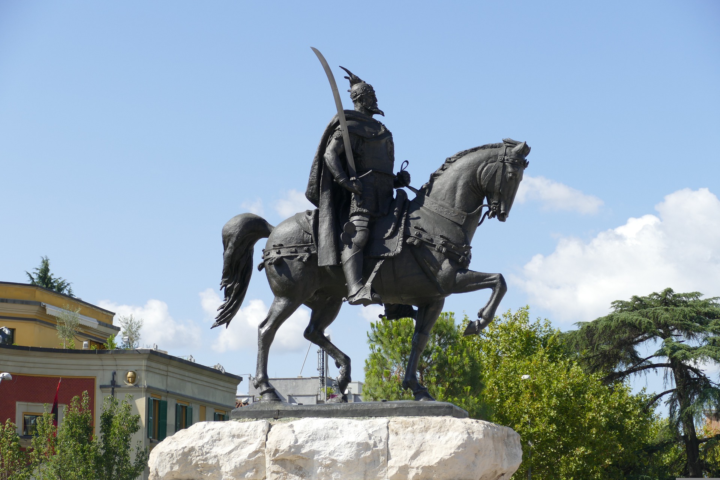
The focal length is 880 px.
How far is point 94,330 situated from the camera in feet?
138

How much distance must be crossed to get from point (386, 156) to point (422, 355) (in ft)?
60.2

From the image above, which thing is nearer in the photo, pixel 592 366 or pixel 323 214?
pixel 323 214

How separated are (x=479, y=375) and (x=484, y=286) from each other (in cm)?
1933

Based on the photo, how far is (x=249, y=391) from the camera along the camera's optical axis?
5697 centimetres

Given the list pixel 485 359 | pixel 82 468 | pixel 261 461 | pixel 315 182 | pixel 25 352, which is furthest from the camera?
pixel 485 359

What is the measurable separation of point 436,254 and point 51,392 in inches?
1137

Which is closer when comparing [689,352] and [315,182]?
[315,182]

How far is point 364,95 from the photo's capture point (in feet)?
31.6

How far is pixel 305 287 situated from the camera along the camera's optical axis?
30.4ft

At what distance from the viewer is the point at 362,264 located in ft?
29.1

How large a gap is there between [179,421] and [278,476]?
95.0ft

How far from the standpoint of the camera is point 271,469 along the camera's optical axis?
8055 millimetres

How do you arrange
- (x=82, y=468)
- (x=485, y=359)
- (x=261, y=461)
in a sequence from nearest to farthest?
(x=261, y=461), (x=82, y=468), (x=485, y=359)

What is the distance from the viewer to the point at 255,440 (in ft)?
27.0

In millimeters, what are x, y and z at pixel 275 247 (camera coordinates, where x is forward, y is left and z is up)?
(9398, 898, -78)

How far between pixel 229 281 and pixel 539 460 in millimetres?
24532

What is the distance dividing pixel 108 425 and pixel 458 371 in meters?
11.9

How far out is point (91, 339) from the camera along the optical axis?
136 ft

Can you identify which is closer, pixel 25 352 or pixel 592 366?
pixel 25 352

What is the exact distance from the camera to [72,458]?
1099 inches

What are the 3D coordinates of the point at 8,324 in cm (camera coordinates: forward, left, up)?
(3834, 1529, -370)

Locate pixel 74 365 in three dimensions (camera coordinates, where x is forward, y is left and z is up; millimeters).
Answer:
(34500, 11199, -4913)
